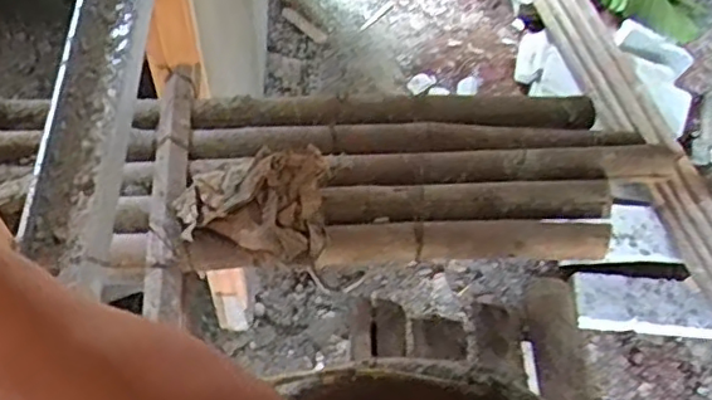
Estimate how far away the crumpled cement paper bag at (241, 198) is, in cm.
89.6
